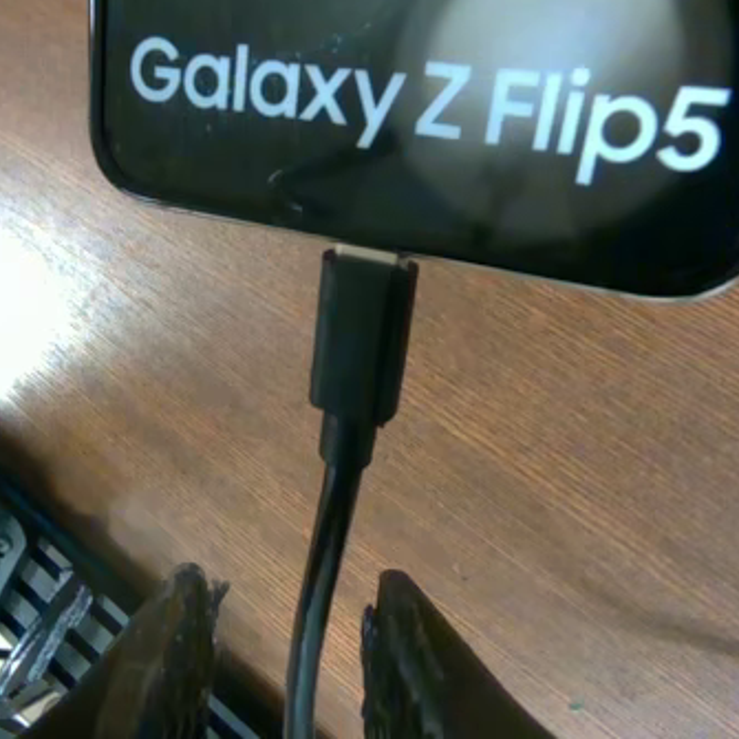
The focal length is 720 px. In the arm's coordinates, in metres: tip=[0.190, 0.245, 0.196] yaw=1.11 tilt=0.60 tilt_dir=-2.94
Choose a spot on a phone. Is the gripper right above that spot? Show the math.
Phone: at (526, 109)
Going straight down, the gripper lands at: (498, 446)
Error right in the picture ≈ 0.032 m
Error up in the picture ≈ 0.054 m
Picture right, in the arm's axes = (cos(yaw), sin(yaw)) = (cos(1.11), sin(1.11)) = (0.445, 0.896)
Picture up, in the arm's axes = (-sin(yaw), cos(yaw)) = (-0.896, 0.445)
Move = error right × picture right + error up × picture up = 0.032 × (0.445, 0.896) + 0.054 × (-0.896, 0.445) = (-0.034, 0.053) m
Goal = tip + move = (0.190, 0.245) + (-0.034, 0.053) = (0.156, 0.298) m
Distance to move = √((-0.034)² + 0.053²) = 0.063 m
Lined up (within 0.02 m)? 0.063 ≥ 0.02, so no
